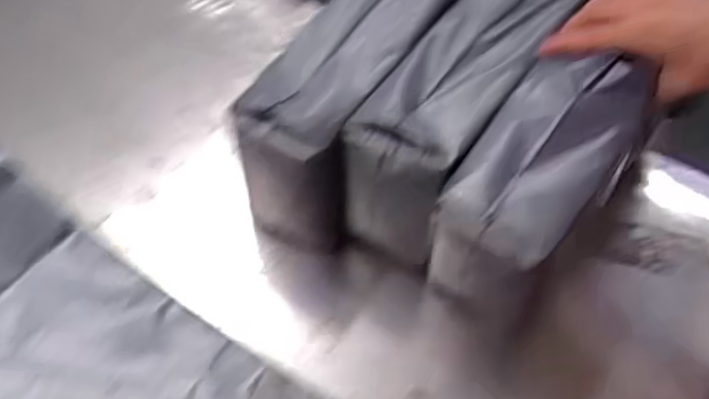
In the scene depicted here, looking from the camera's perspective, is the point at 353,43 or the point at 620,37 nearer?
the point at 620,37

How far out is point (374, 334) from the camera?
604 millimetres

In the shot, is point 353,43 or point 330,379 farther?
point 353,43

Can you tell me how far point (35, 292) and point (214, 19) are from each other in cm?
45.1

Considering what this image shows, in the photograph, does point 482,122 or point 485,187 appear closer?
point 485,187

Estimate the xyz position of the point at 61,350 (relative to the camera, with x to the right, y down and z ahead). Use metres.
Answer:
(-0.221, 0.114, 0.548)

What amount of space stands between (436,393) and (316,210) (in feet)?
0.56

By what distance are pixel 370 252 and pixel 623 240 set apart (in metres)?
0.23

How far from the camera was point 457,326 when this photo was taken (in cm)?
63.1

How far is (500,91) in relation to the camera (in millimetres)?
594

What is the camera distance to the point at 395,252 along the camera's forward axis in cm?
63.7

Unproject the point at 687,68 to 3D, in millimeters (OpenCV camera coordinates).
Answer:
(244, -96, 542)

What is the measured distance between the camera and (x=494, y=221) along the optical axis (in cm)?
50.2

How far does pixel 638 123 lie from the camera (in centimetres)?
56.3

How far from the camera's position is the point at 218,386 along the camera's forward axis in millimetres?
535

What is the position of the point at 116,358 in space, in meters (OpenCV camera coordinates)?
(-0.179, 0.119, 0.548)

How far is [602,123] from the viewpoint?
553 millimetres

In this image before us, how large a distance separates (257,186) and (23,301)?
0.21 meters

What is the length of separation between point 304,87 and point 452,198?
0.16 meters

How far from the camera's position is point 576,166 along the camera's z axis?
534 mm

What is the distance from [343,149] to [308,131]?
0.098 feet
